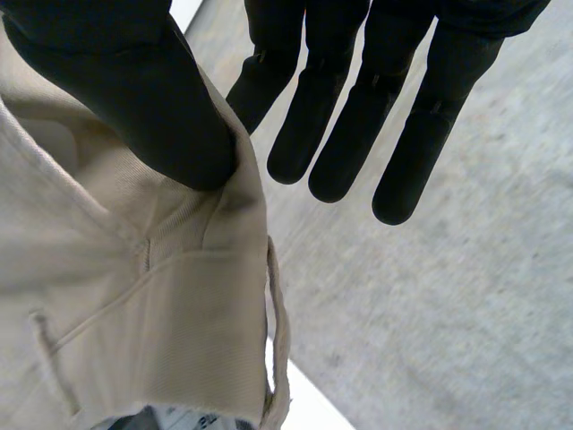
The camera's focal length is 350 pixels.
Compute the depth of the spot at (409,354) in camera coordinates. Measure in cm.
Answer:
63.3 cm
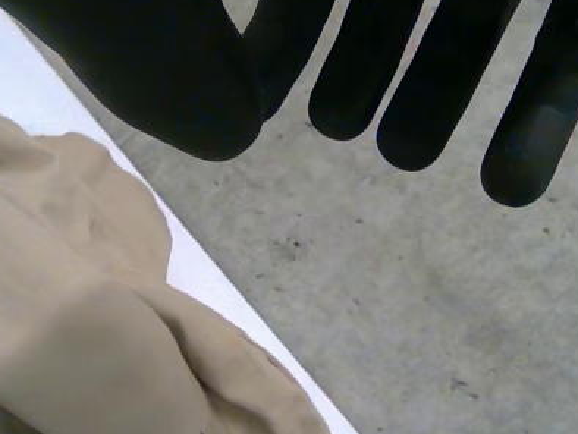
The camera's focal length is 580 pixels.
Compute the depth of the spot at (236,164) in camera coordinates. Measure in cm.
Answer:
59.0 cm
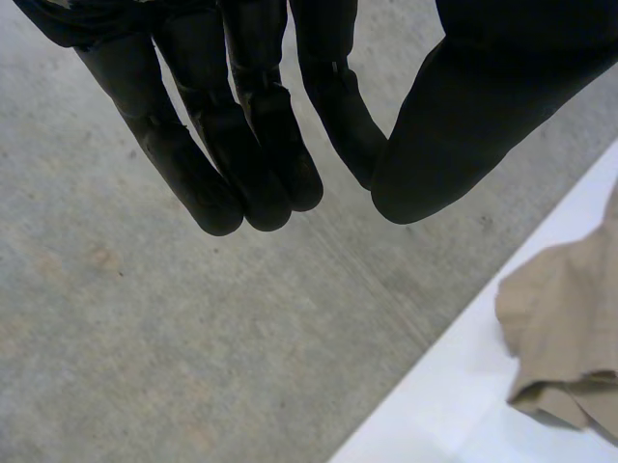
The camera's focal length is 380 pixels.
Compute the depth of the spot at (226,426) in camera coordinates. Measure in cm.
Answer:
49.3 cm
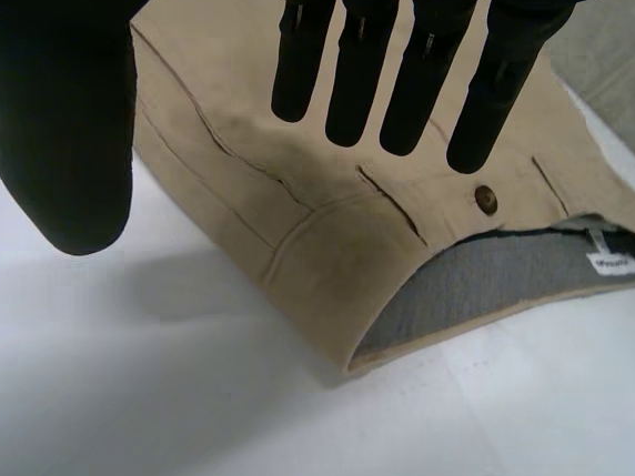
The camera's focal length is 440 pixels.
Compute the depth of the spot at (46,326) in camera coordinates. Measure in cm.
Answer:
13.4 cm
